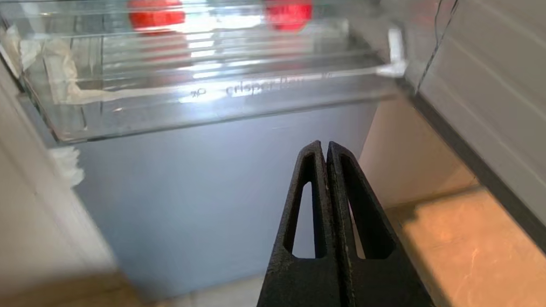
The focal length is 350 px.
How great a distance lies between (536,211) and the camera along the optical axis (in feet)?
1.18

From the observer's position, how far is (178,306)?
1.05 metres

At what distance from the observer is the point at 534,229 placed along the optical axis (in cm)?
36.7

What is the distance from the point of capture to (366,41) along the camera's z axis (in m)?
0.58

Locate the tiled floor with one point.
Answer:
[488,271]

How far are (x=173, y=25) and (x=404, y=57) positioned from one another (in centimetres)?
33.7

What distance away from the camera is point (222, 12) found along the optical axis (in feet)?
1.64

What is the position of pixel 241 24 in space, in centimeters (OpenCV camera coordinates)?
(-4.5, -18.9, 51.7)

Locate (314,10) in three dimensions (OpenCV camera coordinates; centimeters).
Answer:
(6.4, -21.7, 52.8)

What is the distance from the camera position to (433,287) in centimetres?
111.7

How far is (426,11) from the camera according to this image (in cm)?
44.5

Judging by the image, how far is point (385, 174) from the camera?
969 mm

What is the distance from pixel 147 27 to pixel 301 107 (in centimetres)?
28.6
